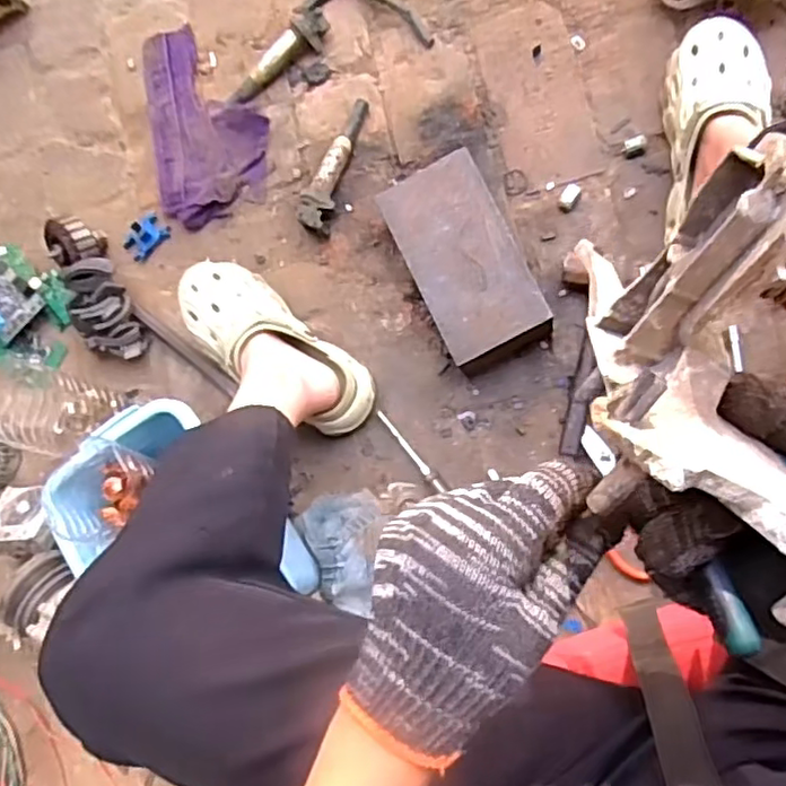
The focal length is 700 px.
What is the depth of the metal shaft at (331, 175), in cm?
86.6
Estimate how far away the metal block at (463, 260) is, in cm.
79.7
